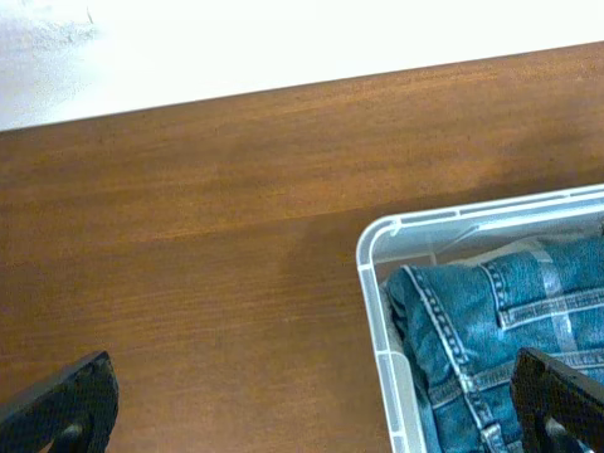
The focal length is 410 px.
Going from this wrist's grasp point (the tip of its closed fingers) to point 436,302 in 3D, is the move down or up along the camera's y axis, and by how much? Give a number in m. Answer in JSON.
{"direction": "down", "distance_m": 0.023}

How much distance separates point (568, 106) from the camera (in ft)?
1.453

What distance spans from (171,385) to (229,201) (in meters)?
0.189

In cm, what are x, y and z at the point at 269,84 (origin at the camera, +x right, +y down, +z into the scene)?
(-3.5, -15.6, 45.1)

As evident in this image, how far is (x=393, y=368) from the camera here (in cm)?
26.2

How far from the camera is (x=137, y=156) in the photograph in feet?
1.462

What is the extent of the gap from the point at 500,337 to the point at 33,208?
1.519ft

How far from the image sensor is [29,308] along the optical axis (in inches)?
16.35

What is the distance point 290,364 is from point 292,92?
0.289 metres

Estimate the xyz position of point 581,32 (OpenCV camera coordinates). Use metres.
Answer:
(0.309, -0.214, 0.435)

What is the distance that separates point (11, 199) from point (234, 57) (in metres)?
0.281

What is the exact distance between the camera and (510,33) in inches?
16.48

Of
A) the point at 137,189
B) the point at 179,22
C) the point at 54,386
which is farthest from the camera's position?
the point at 137,189

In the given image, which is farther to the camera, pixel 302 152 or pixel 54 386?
pixel 302 152

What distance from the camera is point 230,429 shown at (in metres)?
0.386

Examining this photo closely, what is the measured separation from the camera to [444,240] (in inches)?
13.55

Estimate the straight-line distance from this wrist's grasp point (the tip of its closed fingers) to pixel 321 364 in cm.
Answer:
31.7

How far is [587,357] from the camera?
0.295 metres

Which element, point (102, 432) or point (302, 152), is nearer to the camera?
point (102, 432)

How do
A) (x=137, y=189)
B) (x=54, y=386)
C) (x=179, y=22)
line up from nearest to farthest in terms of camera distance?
(x=54, y=386) → (x=179, y=22) → (x=137, y=189)

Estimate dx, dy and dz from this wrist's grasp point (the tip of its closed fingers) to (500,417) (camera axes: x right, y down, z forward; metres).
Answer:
(0.137, 0.100, 0.185)

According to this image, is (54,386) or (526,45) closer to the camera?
(54,386)

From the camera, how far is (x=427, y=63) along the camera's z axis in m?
0.453

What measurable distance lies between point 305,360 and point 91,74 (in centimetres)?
33.9

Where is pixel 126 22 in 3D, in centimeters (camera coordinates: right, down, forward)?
(-14.1, -16.5, 33.2)

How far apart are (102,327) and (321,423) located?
0.234m

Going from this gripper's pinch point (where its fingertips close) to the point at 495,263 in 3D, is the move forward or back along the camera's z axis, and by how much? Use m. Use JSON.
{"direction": "forward", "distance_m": 0.221}
